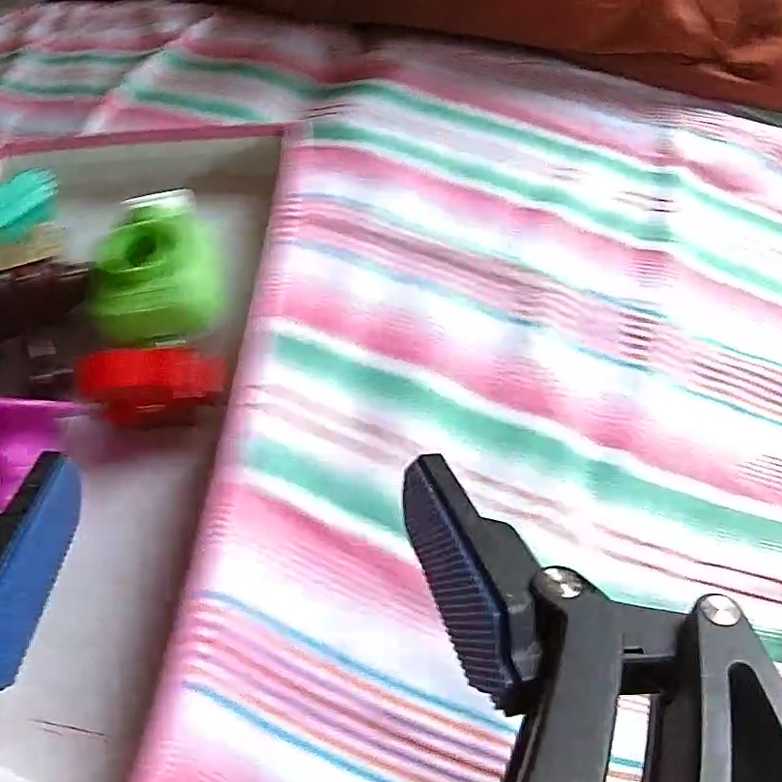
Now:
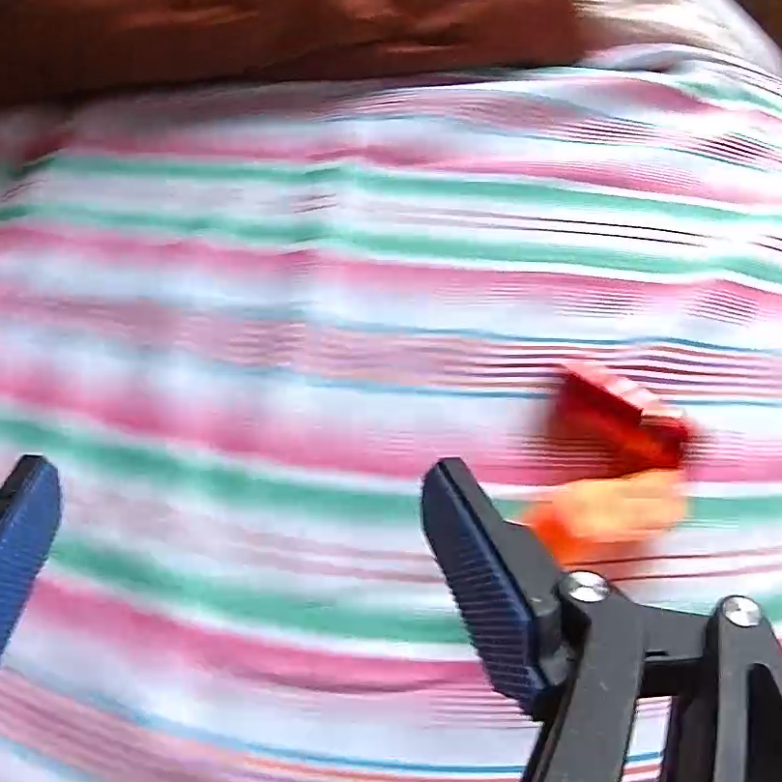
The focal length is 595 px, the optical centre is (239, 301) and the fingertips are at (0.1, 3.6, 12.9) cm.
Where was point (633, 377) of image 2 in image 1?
out of view
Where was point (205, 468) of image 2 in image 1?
[579, 455]
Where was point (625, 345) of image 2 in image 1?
out of view
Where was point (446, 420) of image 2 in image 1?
[769, 446]
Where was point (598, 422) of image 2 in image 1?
out of view
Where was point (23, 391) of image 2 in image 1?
[377, 336]
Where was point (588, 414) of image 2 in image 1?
out of view
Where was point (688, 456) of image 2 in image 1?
out of view
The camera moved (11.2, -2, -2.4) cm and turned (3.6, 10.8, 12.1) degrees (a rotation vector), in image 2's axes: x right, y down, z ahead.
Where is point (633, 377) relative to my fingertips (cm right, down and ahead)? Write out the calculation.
Same point in image 1: out of view, so can't triangulate
Depth ≈ 21.8 cm
Right of the camera ≈ 17.3 cm
Down from the camera ≈ 3.4 cm
From the fingertips = (right, down, depth) − fingertips = (17.3, 3.4, 21.8) − (0.1, 3.6, 12.9) = (17.2, -0.2, 8.9) cm
Is that point where the fingertips would close? no
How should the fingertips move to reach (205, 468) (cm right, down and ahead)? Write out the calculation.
Same point in image 1: (579, 455)
Lens distortion: too large to triangulate
Depth ≈ 22.8 cm
Right of the camera ≈ -1.3 cm
Down from the camera ≈ 6.6 cm
From the fingertips = (right, down, depth) − fingertips = (-1.3, 6.6, 22.8) − (0.1, 3.6, 12.9) = (-1.4, 3.0, 9.9) cm
Is that point where the fingertips would close? no
